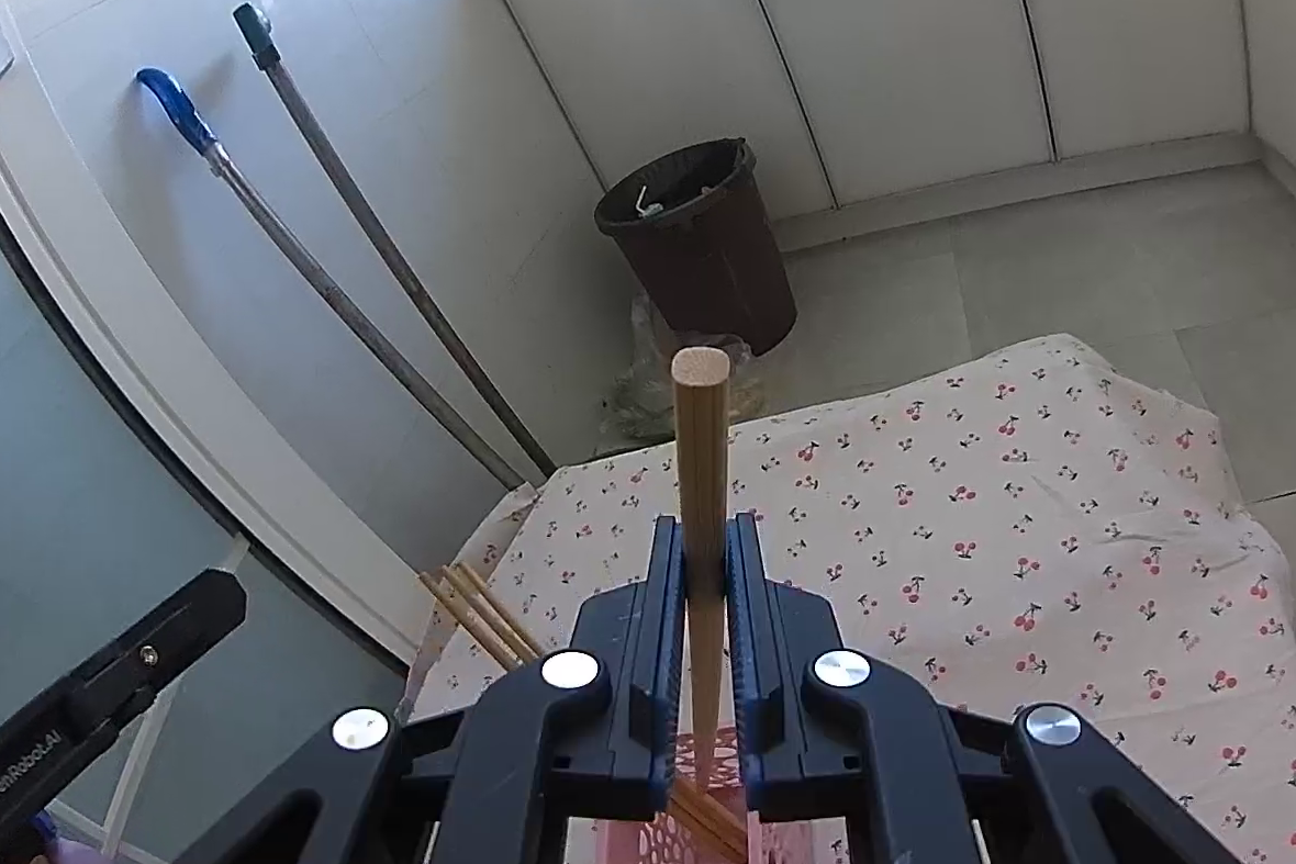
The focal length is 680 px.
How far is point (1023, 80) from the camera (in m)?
0.937
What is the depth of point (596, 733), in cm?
7.1
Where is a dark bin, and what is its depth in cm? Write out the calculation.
Pixel: (708, 264)
Edges: (635, 275), (773, 236)
Span in pixels = sqrt((773 - 635)^2 + (275 - 236)^2) = 143 px
Actual span: about 21.8 cm
Distance from the camera = focal length * actual span / span in pixels = 680 * 21.8 / 143 = 103.7 cm
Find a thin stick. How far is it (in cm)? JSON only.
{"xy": [703, 368], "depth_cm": 9.0}
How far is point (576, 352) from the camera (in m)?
1.066
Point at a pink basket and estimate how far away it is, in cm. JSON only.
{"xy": [660, 854], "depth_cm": 27.3}
